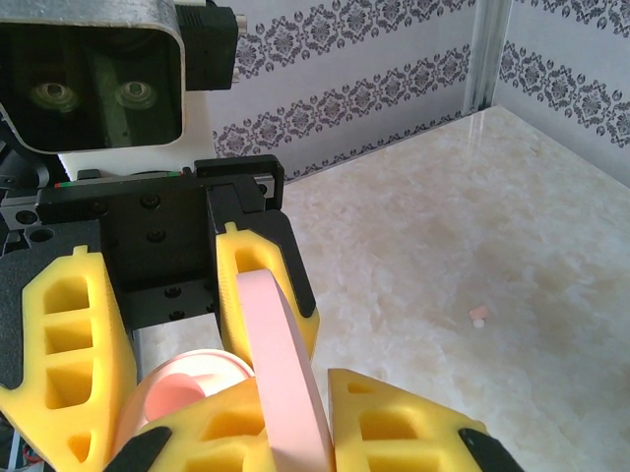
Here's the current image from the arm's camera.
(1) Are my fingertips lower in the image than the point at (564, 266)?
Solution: yes
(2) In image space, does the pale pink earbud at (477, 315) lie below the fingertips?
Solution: no
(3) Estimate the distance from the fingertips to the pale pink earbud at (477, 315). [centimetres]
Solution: 41.2
